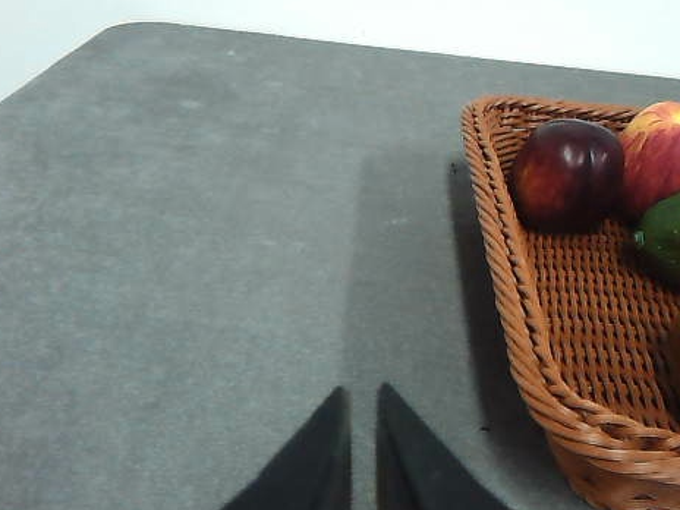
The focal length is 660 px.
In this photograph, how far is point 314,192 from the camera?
42.8 cm

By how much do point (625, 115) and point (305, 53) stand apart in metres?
0.35

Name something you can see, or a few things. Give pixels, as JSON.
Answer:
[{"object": "basket", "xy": [572, 390]}]

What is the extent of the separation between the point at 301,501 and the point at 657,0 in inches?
28.41

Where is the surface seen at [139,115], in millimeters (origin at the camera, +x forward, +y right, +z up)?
(506, -150, 106)

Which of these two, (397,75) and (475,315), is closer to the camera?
(475,315)

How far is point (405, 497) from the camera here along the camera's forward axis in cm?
8.8

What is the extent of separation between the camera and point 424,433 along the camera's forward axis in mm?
101

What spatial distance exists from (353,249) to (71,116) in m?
0.26

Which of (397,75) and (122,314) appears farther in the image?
(397,75)

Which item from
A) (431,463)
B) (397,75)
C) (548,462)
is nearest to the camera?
(431,463)

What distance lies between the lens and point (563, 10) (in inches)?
26.39

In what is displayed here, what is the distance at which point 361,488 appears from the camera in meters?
0.24

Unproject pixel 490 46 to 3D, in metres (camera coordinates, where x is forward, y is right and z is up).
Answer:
(0.696, 0.159, 0.221)

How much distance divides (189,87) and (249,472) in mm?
398

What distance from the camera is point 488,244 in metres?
0.28

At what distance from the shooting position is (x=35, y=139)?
1.497 ft

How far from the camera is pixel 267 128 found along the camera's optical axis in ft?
1.66
